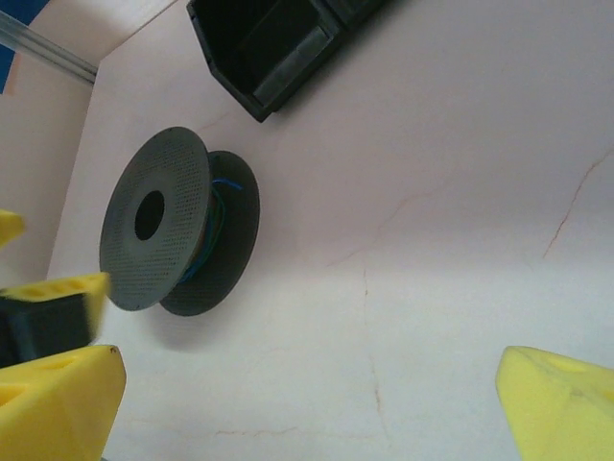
Operator: Determine whether the point at [503, 291] or the spool at [158, 230] is closer to the camera. Return JSON.
Robot: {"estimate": "point at [503, 291]"}
Operator: Determine whether the point at [535, 195] or the point at [273, 283] is closer to the camera. Return JSON.
Robot: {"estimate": "point at [535, 195]"}
Operator: Determine whether the point at [545, 402] or the point at [278, 81] is closer to the camera. Return JSON.
Robot: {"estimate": "point at [545, 402]"}
Operator: Is distance camera to the point at [303, 19] smaller than 0.2 metres? Return JSON.
Robot: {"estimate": false}
Operator: So how far is the point at [535, 195] from the spool at [158, 230] (m)? Roughly is fine. Return JSON.
Robot: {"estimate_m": 0.32}
Operator: Camera distance of the point at [266, 189] (m)? Roughly is fine. Return JSON.
Robot: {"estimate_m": 0.39}
Operator: How far are the point at [273, 283] and the point at [266, 189] from each other (m)? Roughly is fine. Return JSON.
Robot: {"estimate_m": 0.10}
